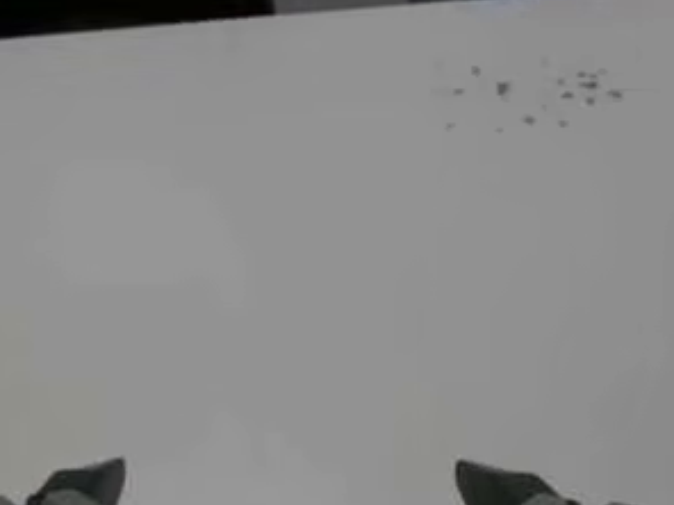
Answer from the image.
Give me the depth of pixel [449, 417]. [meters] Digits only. 0.314
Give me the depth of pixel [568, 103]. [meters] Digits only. 0.496
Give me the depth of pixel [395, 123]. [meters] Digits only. 0.492
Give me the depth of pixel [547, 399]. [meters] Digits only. 0.319
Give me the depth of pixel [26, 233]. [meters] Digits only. 0.428
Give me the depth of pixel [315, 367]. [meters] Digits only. 0.338
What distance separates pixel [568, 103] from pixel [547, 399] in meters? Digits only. 0.243
